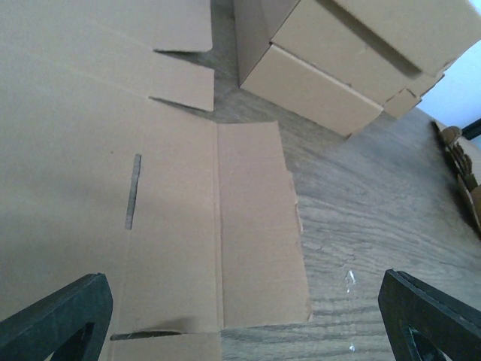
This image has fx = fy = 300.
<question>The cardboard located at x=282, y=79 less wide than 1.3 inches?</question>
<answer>no</answer>
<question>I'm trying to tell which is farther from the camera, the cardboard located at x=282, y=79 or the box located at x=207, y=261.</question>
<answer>the cardboard</answer>
